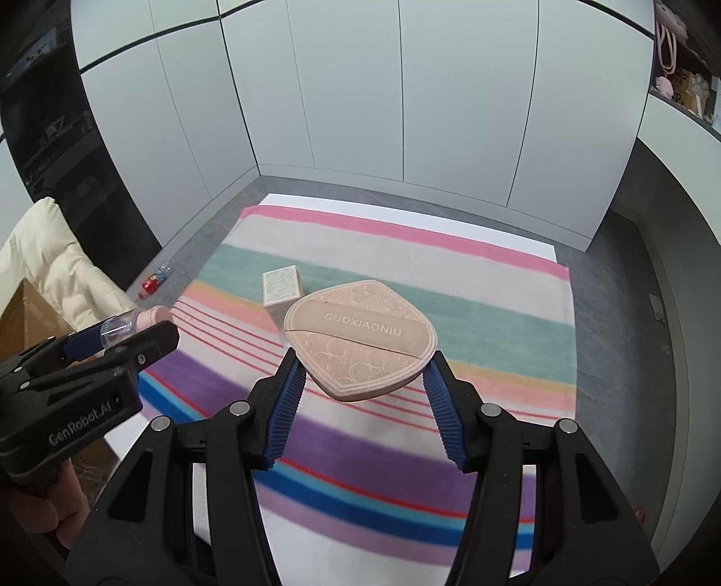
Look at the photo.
Prompt: Depth to the beige powder puff at (360,338), please. (Unit: mm)
Response: 115

Prompt: how far between the beige powder puff at (360,338) and the bottle at (130,322)
(Unit: mm)
Response: 148

Prompt: Can you tell how much farther the camera is from the point at (128,284) than from the bottle at (130,322) (mm)?
Response: 813

Prompt: What's the camera depth reading for the point at (502,373) (mm)?
Response: 269

Prompt: If you measured straight from the point at (426,70) to the point at (411,210) with a ruler, what would you get (mm)?
Response: 612

Prompt: For this image, is the camera closer to the point at (449,382) or not, when compared with the point at (426,70)? (Y/N)
Response: Y

Prompt: Hey, which is nearer the camera, the point at (457,109) or the point at (366,502)?
Response: point at (366,502)

